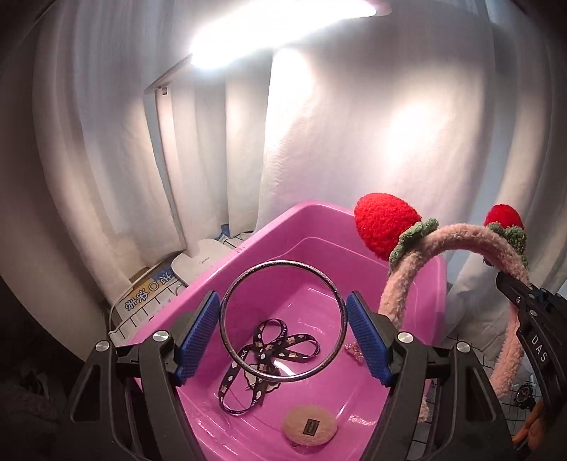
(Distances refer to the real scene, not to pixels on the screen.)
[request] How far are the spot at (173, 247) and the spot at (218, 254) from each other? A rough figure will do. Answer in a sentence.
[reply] A string stretched from the spot at (173, 247) to the spot at (218, 254) would measure 110 millimetres.
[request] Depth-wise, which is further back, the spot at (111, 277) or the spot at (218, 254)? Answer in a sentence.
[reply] Given the spot at (111, 277) and the spot at (218, 254), the farther one from the lens is the spot at (218, 254).
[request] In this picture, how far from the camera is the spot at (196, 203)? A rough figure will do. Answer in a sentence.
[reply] Seen from the camera, the spot at (196, 203) lies at a depth of 462 millimetres.
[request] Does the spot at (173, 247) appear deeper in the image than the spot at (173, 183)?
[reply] Yes.
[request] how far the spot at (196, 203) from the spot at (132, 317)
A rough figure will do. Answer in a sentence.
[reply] Measured in 3D, the distance from the spot at (196, 203) to the spot at (132, 317) is 296 millimetres.
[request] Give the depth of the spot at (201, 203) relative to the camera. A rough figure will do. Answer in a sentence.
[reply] The distance from the camera to the spot at (201, 203) is 474 millimetres.
